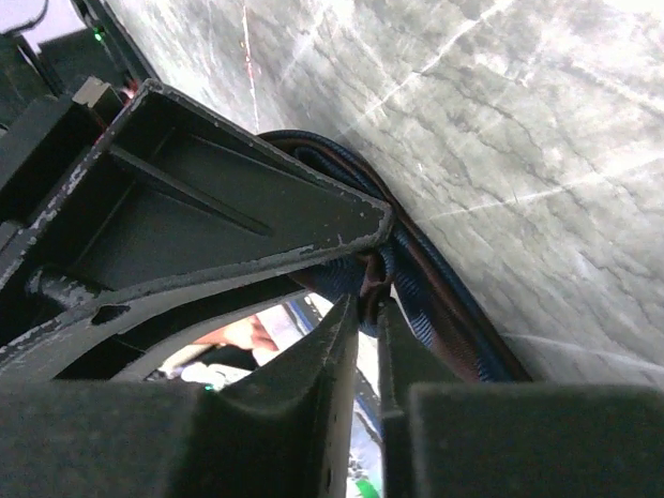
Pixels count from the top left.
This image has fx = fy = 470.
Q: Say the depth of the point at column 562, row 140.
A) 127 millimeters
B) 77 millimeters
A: B) 77 millimeters
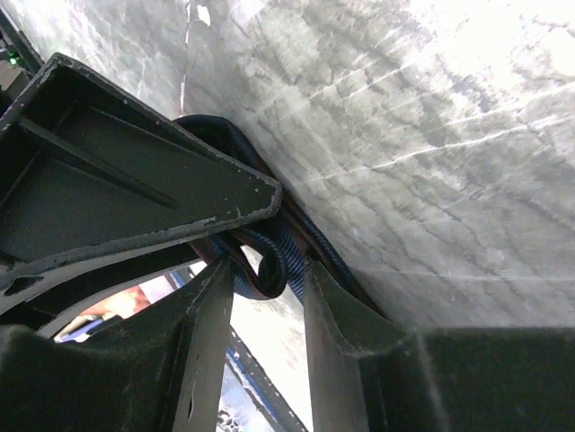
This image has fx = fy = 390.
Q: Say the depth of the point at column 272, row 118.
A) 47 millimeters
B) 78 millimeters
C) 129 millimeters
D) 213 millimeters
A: C) 129 millimeters
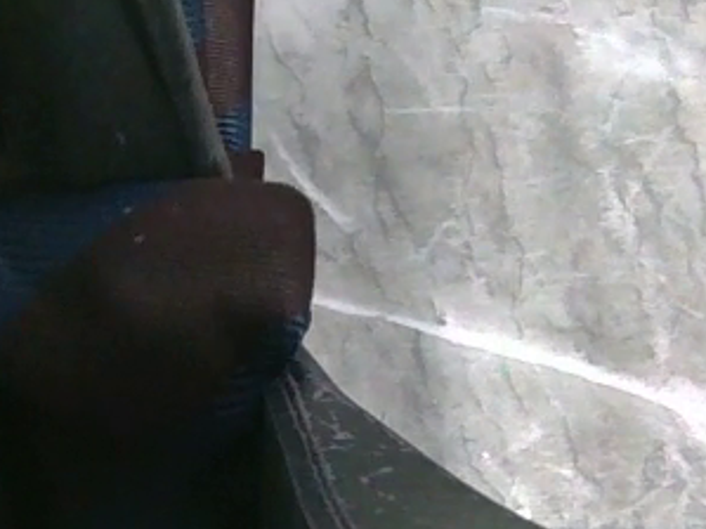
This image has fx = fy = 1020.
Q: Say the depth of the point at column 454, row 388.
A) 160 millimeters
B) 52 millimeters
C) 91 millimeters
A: A) 160 millimeters
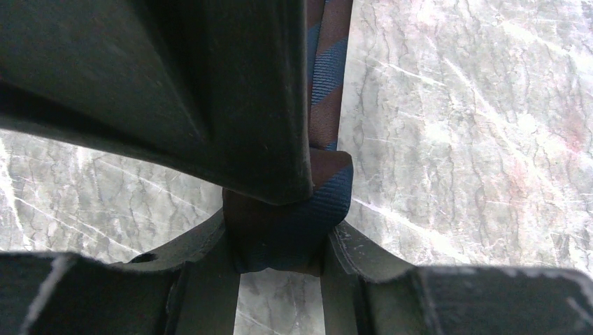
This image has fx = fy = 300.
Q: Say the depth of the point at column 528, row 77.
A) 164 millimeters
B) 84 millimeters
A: A) 164 millimeters
